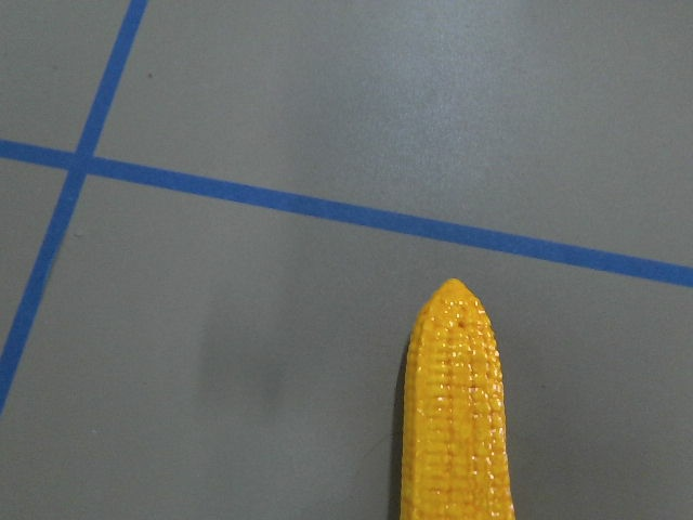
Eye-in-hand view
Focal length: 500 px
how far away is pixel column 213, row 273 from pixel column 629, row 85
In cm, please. 22.0 cm
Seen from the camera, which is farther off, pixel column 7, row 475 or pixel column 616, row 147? pixel column 616, row 147
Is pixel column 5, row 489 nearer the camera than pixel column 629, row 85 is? yes
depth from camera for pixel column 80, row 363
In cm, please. 21.4 cm
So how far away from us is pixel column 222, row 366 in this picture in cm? 21.4 cm
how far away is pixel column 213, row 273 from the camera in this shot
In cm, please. 22.3 cm
